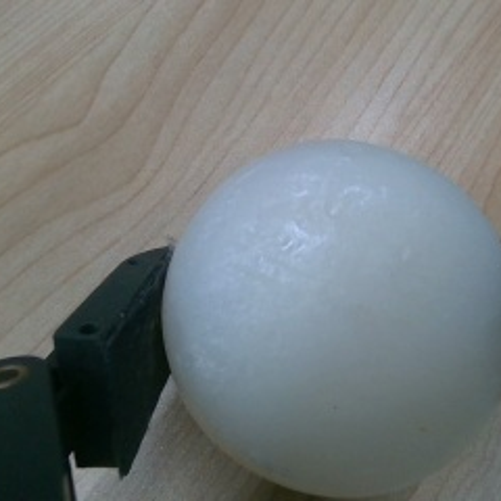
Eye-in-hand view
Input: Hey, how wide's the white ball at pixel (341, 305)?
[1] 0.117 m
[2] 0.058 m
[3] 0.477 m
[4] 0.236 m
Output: [2]
